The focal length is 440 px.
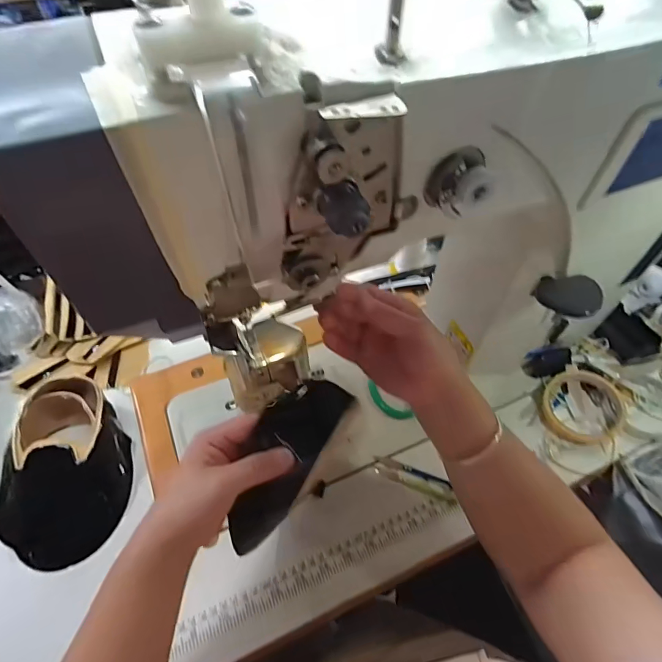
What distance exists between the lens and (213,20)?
0.166 metres

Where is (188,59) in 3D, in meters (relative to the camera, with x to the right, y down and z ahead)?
(-0.055, -0.105, 0.169)

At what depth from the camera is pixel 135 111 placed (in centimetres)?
17.6

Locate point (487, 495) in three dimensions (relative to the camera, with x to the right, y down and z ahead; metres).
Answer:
(0.132, 0.138, 0.365)

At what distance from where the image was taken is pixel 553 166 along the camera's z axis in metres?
0.279

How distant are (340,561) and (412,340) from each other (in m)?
0.250

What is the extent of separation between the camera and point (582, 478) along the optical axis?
1.608 ft

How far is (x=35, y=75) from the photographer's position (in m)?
0.181

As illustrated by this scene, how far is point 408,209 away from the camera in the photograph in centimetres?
26.7

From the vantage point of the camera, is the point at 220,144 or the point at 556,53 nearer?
the point at 220,144

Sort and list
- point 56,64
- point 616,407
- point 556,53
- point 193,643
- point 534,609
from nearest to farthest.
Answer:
point 56,64
point 556,53
point 534,609
point 193,643
point 616,407

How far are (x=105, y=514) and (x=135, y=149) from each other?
17.76 inches

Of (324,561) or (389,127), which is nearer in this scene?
(389,127)

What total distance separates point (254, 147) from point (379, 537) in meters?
0.400

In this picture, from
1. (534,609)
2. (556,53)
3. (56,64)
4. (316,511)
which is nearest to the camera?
(56,64)

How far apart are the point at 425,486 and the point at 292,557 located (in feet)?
0.524

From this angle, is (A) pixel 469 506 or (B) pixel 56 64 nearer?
(B) pixel 56 64

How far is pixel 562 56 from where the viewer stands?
220 millimetres

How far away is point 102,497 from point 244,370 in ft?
0.864

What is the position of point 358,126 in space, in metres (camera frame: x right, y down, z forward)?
(0.013, -0.098, 0.208)

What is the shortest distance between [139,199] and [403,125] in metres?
0.132

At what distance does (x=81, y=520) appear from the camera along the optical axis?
483mm

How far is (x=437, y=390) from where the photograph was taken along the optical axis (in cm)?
36.4
